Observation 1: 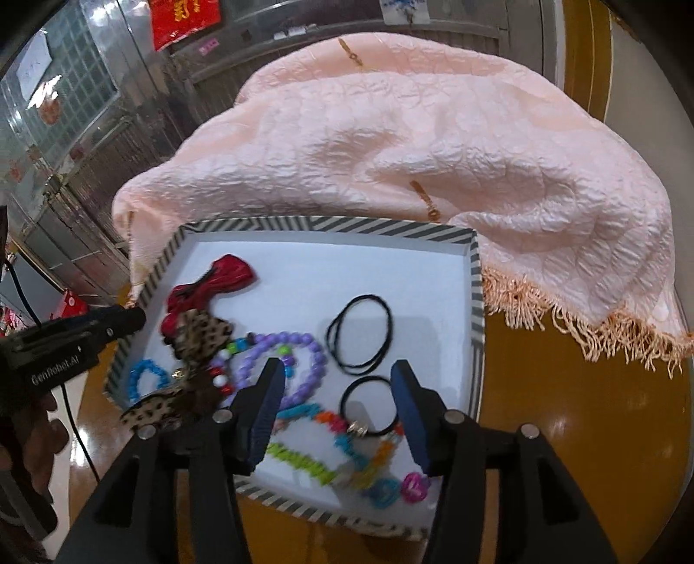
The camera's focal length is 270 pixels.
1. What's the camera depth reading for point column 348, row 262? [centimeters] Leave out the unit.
24.3
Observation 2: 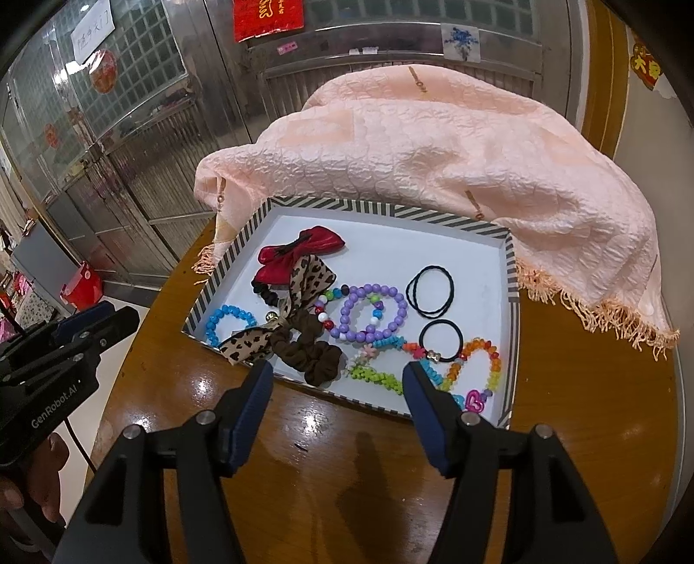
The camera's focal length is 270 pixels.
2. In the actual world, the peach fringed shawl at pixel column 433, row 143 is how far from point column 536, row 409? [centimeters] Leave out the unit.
32.2
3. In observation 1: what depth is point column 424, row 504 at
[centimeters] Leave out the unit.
13.1
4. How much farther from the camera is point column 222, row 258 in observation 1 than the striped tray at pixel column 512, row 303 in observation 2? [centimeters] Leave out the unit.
3.8
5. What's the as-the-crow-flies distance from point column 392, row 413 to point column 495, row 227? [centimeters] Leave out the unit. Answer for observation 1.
17.2
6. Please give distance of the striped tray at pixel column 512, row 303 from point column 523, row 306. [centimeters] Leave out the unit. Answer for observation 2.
4.9
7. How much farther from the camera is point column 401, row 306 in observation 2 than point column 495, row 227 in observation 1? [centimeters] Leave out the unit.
7.1
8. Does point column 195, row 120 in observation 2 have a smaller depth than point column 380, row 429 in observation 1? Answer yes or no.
No
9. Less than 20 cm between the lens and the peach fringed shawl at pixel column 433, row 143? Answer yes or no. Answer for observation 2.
No
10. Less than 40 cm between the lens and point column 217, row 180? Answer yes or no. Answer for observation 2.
Yes
